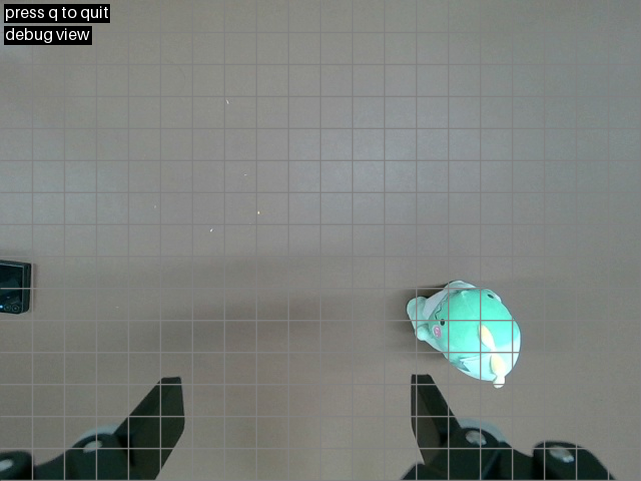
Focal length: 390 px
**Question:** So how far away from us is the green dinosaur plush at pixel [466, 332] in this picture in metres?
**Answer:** Depth: 0.453 m.

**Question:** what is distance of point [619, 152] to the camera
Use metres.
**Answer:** 0.595 m, roughly.

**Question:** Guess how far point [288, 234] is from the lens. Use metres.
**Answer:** About 0.620 m from the camera.

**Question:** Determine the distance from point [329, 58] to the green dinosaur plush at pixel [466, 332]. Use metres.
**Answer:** About 0.440 m, straight-line.

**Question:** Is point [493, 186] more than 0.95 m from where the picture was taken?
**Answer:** no

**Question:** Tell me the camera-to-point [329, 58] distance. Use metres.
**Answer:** 0.591 m or so.

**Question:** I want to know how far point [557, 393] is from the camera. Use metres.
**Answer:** Roughly 0.638 m.

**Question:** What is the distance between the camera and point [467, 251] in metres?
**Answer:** Looks like 0.617 m.

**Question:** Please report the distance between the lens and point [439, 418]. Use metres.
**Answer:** I'd estimate 0.117 m.

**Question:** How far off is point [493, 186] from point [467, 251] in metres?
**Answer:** Roughly 0.108 m in a straight line.

